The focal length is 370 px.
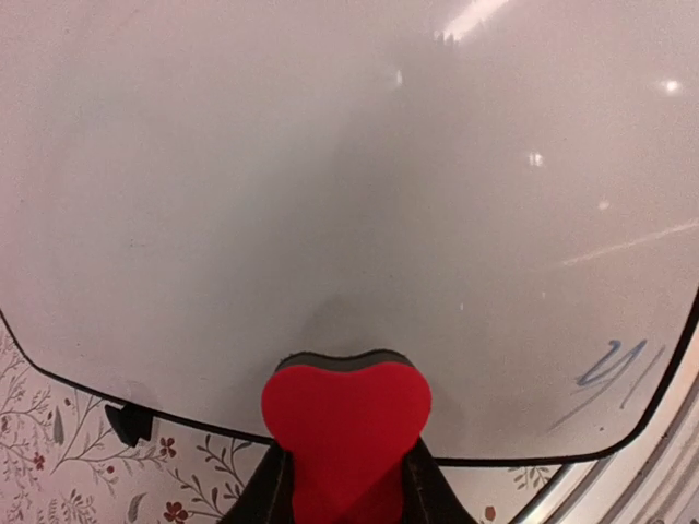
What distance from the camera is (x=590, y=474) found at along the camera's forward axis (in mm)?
147

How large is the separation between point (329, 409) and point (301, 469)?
1.7 centimetres

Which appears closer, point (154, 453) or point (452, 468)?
point (452, 468)

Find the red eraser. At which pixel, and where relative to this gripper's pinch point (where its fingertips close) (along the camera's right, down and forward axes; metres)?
(348, 407), offset (0.000, -0.019, -0.017)

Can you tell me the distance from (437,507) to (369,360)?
0.04m

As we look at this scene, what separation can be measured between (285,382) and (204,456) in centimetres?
16.8

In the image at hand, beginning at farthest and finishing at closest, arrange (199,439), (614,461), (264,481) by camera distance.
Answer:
(199,439)
(614,461)
(264,481)

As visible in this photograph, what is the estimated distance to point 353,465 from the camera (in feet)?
0.25

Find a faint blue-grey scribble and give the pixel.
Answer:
(614, 370)

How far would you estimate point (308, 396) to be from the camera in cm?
7.7

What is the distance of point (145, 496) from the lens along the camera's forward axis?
19.1 cm

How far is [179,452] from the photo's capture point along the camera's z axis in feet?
0.65

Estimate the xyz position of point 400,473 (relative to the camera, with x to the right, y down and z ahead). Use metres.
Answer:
(0.012, 0.050, 0.076)

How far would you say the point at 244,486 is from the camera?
0.18 m

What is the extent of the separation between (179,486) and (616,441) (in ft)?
0.80

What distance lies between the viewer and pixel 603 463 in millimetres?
147

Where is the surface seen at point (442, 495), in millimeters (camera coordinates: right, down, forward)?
(20, 49, 64)

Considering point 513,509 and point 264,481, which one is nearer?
point 264,481

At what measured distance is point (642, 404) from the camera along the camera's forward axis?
10.7 cm
